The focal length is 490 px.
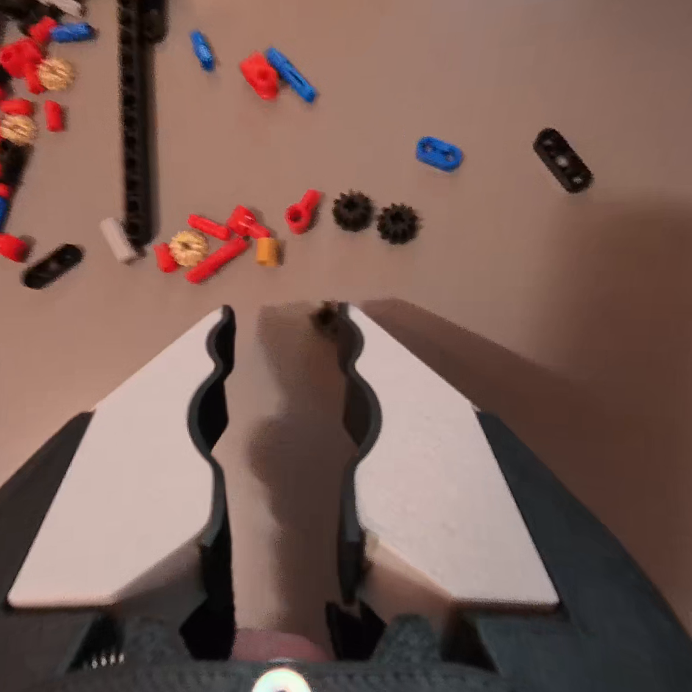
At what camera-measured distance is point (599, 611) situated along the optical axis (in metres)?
0.064

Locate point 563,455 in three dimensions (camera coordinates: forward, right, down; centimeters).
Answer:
(16.3, 6.6, 3.5)

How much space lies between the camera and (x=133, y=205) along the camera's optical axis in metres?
0.168

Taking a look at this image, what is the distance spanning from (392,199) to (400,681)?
0.496 feet

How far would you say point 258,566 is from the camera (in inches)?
6.13

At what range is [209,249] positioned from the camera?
172 millimetres

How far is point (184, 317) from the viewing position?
0.551 ft

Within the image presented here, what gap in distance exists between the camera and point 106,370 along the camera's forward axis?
164mm

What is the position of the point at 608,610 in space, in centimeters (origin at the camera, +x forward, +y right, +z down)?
(6.5, 3.2, 3.3)

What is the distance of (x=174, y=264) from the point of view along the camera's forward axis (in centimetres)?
16.7

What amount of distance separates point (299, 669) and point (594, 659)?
0.034 metres

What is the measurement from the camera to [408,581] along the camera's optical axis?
65 millimetres

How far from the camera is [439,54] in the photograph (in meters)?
0.183

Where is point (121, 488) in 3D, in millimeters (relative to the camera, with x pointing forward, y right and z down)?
(73, -36, 22)
